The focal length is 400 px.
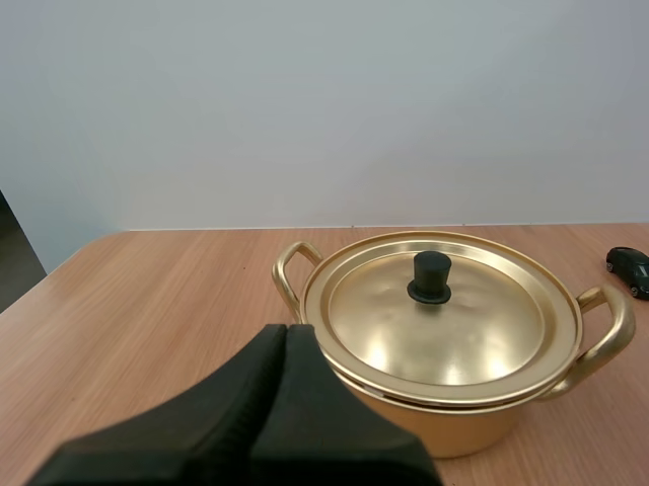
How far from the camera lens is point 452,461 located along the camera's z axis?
0.229 meters

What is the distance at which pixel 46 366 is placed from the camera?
1.021 feet

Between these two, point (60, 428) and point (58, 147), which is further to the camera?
point (58, 147)

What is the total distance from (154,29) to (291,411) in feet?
1.449

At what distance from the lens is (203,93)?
0.423 m

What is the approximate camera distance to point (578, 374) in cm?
20.3

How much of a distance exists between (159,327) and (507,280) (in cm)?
28.6

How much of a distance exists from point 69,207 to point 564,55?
0.599 meters

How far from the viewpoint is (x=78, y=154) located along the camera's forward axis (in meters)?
0.468

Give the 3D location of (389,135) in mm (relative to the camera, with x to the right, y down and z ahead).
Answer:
(64, -118, 436)

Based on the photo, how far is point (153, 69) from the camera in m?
0.413

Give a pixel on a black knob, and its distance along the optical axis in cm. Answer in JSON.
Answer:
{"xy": [431, 278], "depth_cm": 23.3}

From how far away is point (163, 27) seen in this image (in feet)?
1.286

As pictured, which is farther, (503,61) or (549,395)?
(503,61)

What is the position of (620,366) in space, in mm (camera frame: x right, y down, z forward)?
(210, 90, 283)

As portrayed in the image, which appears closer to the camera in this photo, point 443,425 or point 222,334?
point 443,425

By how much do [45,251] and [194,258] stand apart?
0.259 metres

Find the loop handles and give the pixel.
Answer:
[289,271]

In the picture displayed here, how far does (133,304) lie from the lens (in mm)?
378
